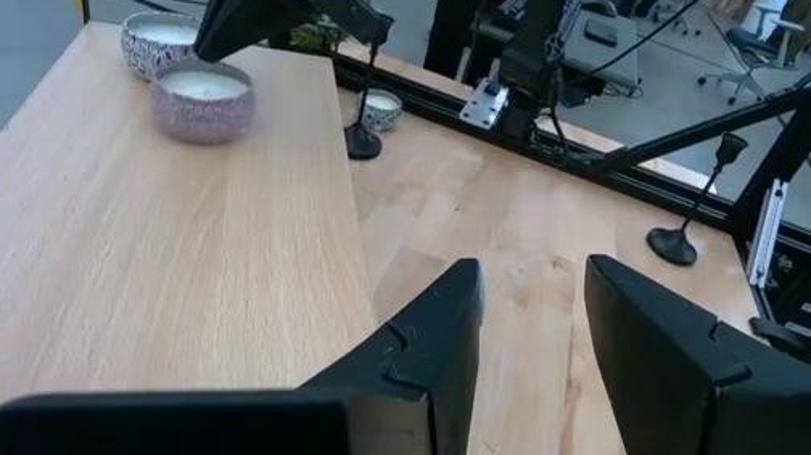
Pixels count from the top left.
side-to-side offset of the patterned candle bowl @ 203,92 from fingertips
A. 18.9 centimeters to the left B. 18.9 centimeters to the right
A
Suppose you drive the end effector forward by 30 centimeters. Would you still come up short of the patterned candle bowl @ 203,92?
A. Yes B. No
B
